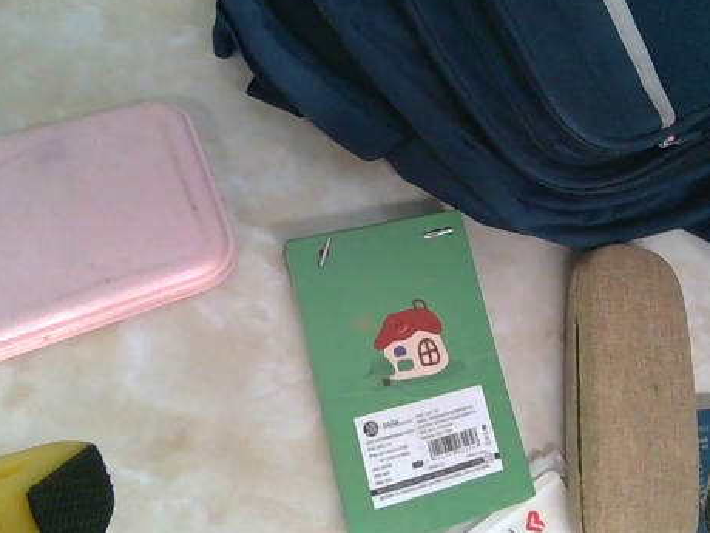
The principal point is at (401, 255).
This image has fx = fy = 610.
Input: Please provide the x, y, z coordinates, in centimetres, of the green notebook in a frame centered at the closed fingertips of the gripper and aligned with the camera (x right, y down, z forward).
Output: (0.1, 2.2, 19.4)
